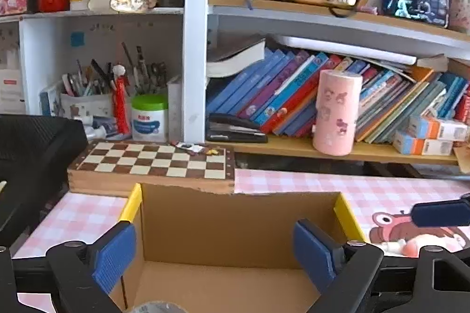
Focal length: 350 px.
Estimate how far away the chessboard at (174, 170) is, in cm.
60.2
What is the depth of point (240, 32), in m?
0.86
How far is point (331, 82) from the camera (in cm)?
64.7
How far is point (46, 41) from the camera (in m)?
0.80
